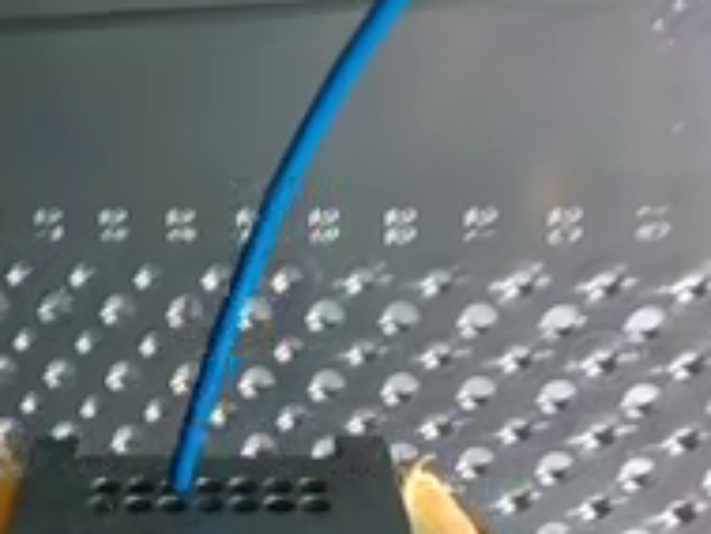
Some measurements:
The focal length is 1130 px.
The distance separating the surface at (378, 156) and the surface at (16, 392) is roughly 12.9 cm.
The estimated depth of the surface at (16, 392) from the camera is 32.8 cm.
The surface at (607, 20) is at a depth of 28.1 cm.
